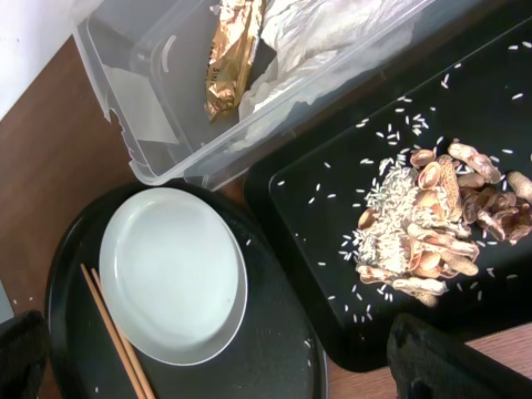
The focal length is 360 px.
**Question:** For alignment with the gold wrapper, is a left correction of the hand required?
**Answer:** nope

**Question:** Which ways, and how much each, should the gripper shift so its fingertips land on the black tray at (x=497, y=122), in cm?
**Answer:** I'd say 20.6 centimeters right, 1.3 centimeters up and 19.3 centimeters forward.

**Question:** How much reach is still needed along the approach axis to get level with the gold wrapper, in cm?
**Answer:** 27.4 centimeters.

